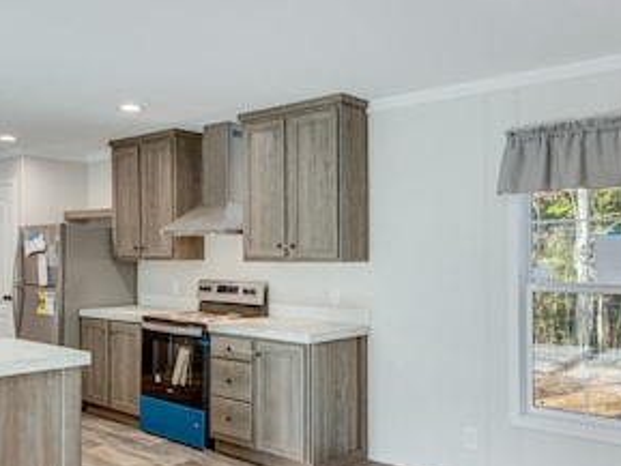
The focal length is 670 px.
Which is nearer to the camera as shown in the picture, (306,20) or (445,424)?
(306,20)

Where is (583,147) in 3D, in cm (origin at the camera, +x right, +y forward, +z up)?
(141, 352, 44)

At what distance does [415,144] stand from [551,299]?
1256 millimetres

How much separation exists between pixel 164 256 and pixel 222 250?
1.57 feet

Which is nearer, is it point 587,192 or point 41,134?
point 587,192

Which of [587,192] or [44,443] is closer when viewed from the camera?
[44,443]

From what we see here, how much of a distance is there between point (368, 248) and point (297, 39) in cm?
168

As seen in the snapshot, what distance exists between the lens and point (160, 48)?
10.9 ft

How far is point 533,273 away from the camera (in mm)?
3832

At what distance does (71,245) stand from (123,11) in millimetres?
3404

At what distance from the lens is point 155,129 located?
547 cm

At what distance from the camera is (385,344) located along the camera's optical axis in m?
4.38

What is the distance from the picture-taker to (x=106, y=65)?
363 centimetres

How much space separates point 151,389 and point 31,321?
5.11 ft

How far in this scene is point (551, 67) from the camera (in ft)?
12.1

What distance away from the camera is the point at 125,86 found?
4.08m

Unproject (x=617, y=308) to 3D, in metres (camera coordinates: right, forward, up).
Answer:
(1.62, 3.55, -0.40)

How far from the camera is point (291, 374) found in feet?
13.6

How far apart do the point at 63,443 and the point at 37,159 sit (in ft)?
13.2

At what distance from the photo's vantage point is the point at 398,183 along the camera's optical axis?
435cm

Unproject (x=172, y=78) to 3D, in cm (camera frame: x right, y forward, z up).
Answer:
(-80, 390, 89)

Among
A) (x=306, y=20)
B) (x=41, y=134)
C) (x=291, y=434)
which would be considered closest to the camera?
(x=306, y=20)

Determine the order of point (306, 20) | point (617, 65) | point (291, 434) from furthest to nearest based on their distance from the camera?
point (291, 434), point (617, 65), point (306, 20)
